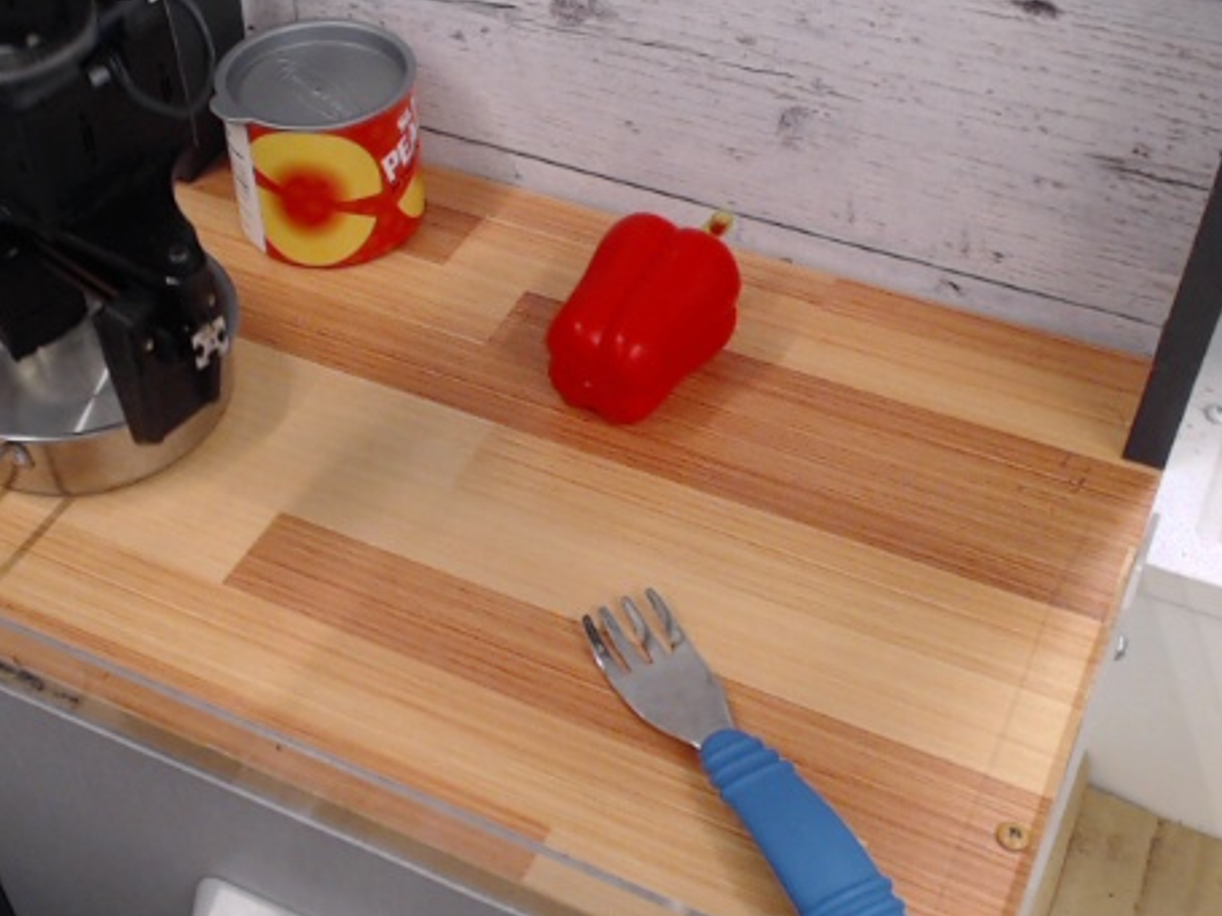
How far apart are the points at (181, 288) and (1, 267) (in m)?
0.080
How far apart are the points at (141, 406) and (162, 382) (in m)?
0.016
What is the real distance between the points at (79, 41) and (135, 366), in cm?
7.9
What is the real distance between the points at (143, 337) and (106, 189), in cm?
3.8
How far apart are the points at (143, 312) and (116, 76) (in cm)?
5.5
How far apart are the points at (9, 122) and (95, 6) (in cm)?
3.3
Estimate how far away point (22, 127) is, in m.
0.365
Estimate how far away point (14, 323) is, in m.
0.449
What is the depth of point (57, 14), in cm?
35.7
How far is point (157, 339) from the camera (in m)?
0.392
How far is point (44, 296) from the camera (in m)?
0.453
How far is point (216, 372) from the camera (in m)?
0.426
